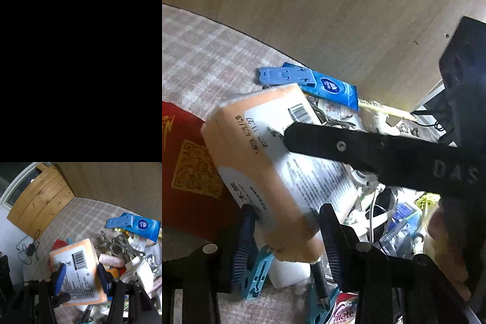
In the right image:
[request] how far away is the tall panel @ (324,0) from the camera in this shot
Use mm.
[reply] 227 mm
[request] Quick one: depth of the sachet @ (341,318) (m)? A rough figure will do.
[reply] 0.17 m
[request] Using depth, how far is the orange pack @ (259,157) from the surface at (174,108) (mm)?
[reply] 93 mm
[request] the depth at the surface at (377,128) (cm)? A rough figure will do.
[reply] 31 cm
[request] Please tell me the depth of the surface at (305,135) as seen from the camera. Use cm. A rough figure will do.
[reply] 11 cm
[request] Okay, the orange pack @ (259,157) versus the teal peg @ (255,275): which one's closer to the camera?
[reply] The orange pack
